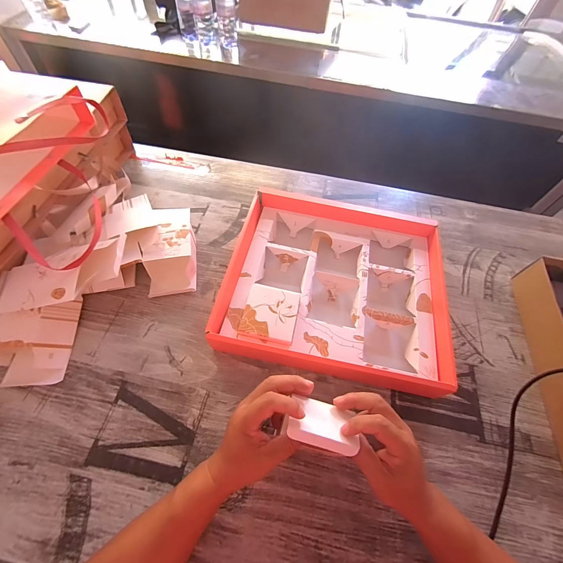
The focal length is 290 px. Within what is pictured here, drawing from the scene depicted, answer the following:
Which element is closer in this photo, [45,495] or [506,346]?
[45,495]

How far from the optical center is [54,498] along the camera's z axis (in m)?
0.371

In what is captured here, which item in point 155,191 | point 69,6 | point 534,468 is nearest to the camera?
point 534,468

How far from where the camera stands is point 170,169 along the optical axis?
731 millimetres

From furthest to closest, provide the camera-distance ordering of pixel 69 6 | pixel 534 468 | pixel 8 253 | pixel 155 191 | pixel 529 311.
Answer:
1. pixel 69 6
2. pixel 155 191
3. pixel 529 311
4. pixel 8 253
5. pixel 534 468

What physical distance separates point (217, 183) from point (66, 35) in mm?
841

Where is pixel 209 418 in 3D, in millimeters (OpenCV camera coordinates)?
(-107, 205, 429)

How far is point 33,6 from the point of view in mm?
865

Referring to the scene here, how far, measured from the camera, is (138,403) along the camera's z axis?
0.434 m

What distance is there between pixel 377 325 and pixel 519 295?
1.012 feet

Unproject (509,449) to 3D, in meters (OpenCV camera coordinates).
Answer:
(0.339, 0.249, 0.425)

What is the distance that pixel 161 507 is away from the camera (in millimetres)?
318

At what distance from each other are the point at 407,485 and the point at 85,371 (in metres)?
0.479

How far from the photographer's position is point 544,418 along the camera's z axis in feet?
1.508

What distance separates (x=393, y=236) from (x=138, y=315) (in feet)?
1.712

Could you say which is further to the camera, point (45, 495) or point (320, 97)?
point (320, 97)

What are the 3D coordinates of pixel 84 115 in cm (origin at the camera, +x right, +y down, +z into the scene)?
(-38.6, -32.5, 55.9)

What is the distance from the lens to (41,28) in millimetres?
933

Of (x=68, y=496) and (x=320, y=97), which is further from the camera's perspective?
(x=320, y=97)

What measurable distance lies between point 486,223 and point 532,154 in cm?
54.7

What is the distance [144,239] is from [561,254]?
2.977 ft

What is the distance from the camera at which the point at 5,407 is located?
0.423 m

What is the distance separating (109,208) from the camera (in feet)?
1.905
